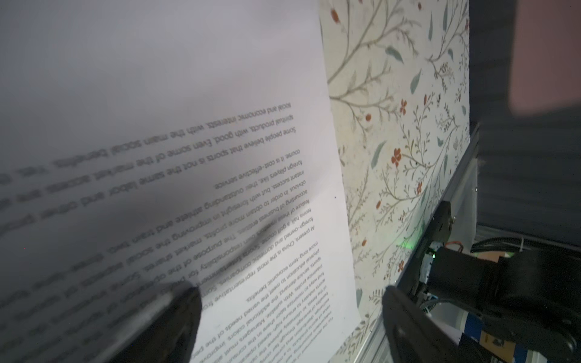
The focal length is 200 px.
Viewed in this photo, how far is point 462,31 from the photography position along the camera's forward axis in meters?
0.28

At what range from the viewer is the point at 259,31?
0.325ft

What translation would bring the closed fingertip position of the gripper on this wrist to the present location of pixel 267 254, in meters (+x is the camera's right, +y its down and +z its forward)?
(-0.013, -0.011, 0.027)

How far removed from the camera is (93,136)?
0.225 ft

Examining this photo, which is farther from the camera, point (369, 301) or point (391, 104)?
point (369, 301)

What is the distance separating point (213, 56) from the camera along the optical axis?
88 mm

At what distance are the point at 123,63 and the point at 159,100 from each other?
0.046ft

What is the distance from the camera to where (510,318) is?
196 mm

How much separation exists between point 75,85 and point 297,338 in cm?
17.4

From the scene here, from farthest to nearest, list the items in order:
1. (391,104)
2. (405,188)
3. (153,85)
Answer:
(405,188) → (391,104) → (153,85)

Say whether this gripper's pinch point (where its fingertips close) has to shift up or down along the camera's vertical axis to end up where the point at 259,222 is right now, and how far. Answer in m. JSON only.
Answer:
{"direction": "up", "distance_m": 0.029}

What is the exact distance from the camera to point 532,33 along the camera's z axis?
305mm

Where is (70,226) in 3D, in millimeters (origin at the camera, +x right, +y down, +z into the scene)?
(-74, 14, 68)

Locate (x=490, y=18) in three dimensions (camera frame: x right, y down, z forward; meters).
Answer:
(0.319, -0.243, 0.325)

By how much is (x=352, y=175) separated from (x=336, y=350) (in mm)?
146

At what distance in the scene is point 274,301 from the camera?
0.422 ft

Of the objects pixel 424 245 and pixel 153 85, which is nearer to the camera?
pixel 153 85

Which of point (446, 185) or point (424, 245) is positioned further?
point (446, 185)

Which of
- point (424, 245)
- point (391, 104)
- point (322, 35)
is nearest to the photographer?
point (322, 35)

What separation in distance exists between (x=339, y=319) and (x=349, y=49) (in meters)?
0.20

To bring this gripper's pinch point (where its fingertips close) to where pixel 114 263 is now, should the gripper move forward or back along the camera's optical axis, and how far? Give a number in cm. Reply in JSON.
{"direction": "back", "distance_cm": 1.8}

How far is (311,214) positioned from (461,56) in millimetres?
331

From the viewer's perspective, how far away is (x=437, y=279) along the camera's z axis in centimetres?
25.8

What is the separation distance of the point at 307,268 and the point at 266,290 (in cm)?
3.4

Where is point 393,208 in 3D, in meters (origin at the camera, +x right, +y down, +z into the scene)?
(0.109, 0.027, 0.216)

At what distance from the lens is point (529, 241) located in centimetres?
46.3

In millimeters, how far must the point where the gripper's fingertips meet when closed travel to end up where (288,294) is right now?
46
